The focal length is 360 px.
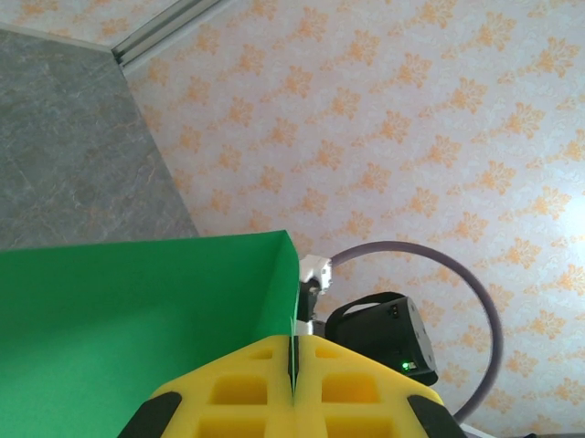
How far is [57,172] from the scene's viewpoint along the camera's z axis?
46.9 cm

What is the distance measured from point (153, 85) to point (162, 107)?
46 millimetres

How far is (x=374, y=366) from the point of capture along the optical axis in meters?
0.07

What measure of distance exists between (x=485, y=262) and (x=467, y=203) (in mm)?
110

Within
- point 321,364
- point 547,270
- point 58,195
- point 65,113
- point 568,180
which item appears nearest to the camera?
point 321,364

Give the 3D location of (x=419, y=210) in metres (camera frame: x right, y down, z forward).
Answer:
(0.231, -0.017, 0.633)

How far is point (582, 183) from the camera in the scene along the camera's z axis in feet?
1.78

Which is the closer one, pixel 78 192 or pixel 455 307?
pixel 78 192

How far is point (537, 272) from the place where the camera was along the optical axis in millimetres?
599

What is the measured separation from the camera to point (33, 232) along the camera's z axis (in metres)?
0.41

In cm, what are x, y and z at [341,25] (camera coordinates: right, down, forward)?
(8.9, -32.6, 59.6)

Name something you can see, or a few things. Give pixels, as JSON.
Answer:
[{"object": "green sheet", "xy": [138, 311]}]

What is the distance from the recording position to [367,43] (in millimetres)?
590

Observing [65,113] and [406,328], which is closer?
[406,328]

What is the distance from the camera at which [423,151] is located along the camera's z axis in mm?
604

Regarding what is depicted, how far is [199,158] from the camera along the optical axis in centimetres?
73.6

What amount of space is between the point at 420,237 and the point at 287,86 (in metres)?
0.36

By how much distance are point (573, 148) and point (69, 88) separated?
0.76 meters
